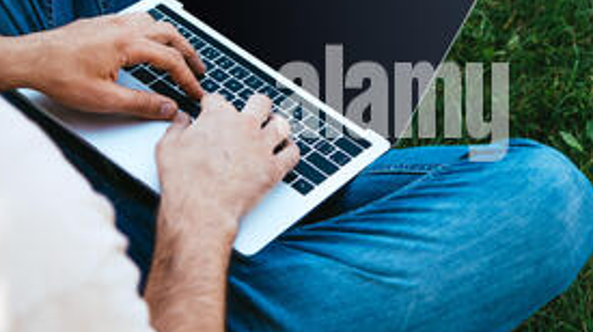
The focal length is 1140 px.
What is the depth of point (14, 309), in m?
0.691
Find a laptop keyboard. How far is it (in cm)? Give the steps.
Location: (242, 87)
Edges: (149, 11), (348, 162)
Apparent size = √((348 - 149)² + (162 - 11)²) = 250 px
Real size ≈ 24.0 cm
Distance from the camera = focal length · real size / apparent size = 1140 · 24.0 / 250 = 109.4 cm
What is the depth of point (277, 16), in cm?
114.0
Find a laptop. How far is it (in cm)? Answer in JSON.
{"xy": [296, 7], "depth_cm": 113.4}
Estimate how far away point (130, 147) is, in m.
1.028
